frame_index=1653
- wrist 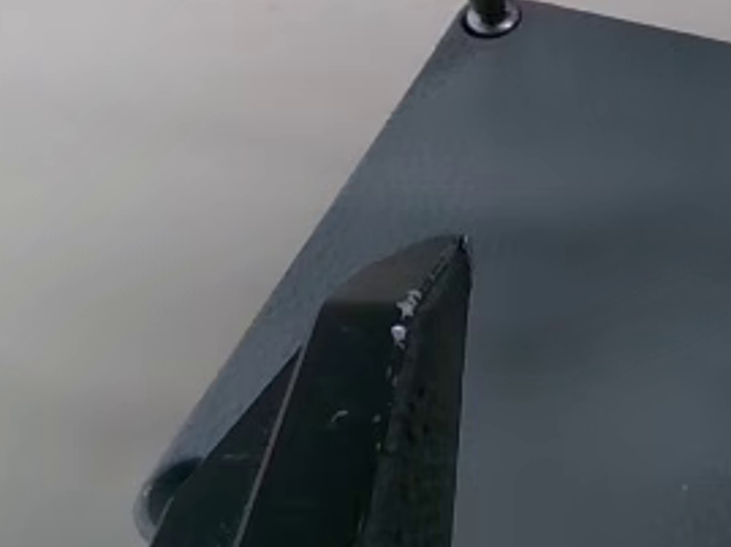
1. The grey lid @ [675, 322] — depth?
0.100 metres
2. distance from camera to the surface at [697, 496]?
0.096 metres
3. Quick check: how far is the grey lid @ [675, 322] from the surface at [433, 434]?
0.032 metres
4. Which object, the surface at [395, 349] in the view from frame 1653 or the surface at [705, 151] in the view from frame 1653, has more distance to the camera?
the surface at [705, 151] in the view from frame 1653
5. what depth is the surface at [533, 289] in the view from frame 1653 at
0.105 metres
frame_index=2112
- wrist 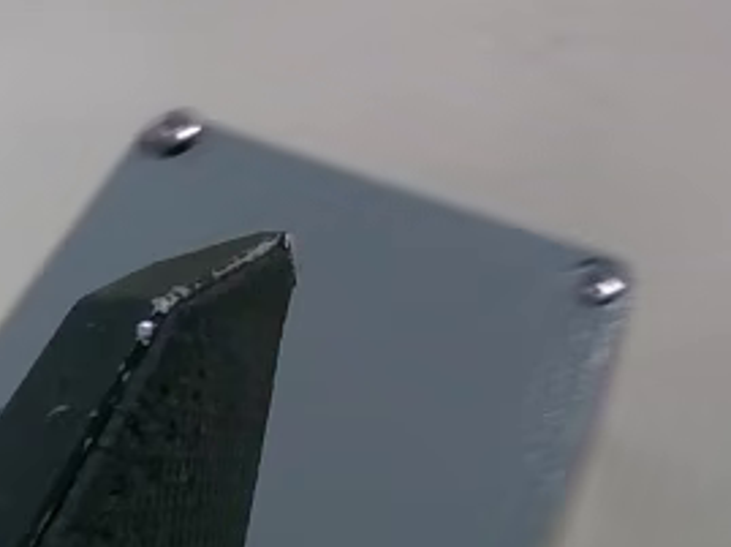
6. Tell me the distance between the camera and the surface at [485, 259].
0.146 metres
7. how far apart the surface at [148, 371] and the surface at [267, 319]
0.026 metres
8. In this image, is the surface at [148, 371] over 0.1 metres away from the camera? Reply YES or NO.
NO
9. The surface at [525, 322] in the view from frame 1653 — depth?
0.103 metres
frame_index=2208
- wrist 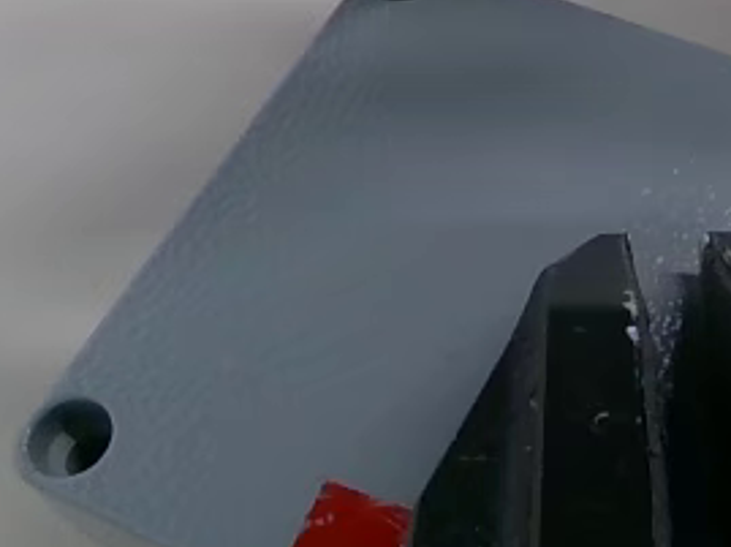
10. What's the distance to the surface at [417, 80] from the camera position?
0.113 metres
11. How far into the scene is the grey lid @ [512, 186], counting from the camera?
0.105 metres
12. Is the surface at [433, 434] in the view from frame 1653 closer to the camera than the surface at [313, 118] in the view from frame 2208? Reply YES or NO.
YES
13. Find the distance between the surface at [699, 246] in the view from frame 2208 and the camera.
0.098 metres
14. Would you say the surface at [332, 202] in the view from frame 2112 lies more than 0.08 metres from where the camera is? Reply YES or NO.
YES
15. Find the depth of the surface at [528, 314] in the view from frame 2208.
0.085 metres
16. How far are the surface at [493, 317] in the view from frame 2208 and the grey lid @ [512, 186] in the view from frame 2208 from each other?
0.014 metres
